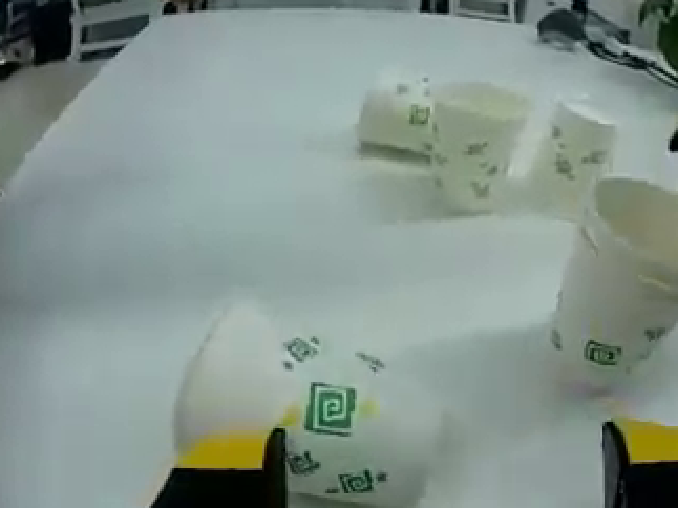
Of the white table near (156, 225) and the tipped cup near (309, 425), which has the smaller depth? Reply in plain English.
The tipped cup is closest.
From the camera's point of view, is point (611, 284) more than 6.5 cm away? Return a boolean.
true
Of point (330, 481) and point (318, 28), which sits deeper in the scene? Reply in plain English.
The farther one is point (318, 28).
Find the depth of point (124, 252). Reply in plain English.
28.2 cm.
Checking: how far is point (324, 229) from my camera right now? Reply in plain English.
Around 30.6 cm.
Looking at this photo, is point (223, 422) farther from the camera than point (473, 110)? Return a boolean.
false
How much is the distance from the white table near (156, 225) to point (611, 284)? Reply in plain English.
It's about 28.8 cm.
